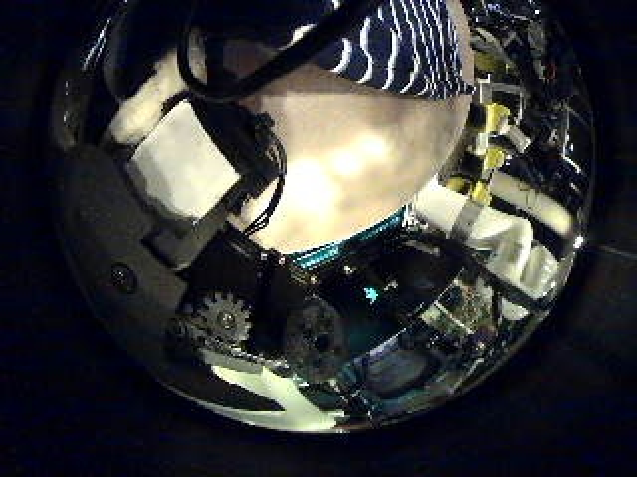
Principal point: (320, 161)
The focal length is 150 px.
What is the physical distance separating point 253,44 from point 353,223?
0.21 m

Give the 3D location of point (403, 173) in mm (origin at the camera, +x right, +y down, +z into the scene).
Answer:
(115, 18, 194)

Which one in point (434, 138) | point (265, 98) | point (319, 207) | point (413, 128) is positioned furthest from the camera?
point (434, 138)

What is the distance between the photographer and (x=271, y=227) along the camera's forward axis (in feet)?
0.44

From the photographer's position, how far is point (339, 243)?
0.917ft

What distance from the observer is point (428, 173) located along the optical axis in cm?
22.8

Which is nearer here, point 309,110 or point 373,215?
point 309,110

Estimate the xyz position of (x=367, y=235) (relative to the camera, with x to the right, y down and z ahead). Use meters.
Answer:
(0.104, 0.168, 0.309)

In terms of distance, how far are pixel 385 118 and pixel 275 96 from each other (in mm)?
116

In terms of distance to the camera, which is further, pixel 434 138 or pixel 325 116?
pixel 434 138

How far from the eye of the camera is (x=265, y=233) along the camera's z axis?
0.13 metres

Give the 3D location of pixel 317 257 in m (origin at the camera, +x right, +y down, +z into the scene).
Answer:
(-0.007, 0.191, 0.266)

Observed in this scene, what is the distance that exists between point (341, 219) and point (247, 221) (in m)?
0.10

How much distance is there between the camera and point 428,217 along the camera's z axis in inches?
11.33

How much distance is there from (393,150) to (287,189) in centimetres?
13.0

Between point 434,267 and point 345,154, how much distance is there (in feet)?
1.19

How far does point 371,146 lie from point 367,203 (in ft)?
0.24

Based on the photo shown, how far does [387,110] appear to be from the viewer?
153 millimetres

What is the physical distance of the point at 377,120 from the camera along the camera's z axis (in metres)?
0.15

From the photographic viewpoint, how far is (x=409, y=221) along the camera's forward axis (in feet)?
1.16

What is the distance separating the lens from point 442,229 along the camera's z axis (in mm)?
252

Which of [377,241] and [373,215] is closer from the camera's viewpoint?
[373,215]

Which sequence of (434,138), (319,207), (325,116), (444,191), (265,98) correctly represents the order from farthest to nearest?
(444,191), (434,138), (319,207), (325,116), (265,98)
